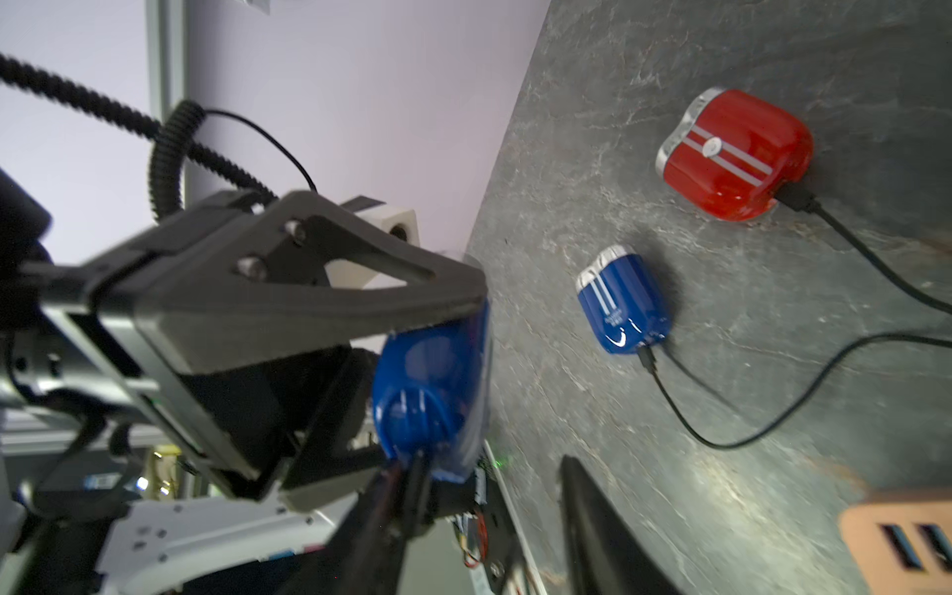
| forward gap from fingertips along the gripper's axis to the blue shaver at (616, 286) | 14.7 cm. |
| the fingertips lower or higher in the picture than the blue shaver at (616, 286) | Lower. |
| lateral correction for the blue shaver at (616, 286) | Right. |
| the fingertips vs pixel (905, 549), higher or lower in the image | Higher. |
